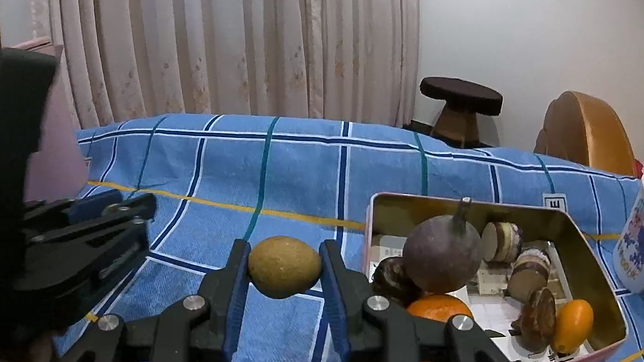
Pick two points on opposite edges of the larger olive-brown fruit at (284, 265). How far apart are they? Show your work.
Physical size ≈ 2.4 cm
Opposite edges: (284, 235), (284, 298)
Size in the image = 298 - 235 = 63 px
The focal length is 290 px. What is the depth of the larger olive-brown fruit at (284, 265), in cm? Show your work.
Depth = focal length * physical size / size in the image = 290 * 2.4 / 63 = 11.0 cm
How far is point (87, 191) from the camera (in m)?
0.32
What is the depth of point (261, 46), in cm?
116.2
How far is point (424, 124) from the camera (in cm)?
229.2
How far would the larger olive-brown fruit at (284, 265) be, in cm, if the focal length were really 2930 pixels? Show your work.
Depth = focal length * physical size / size in the image = 2930 * 2.4 / 63 = 111.6 cm
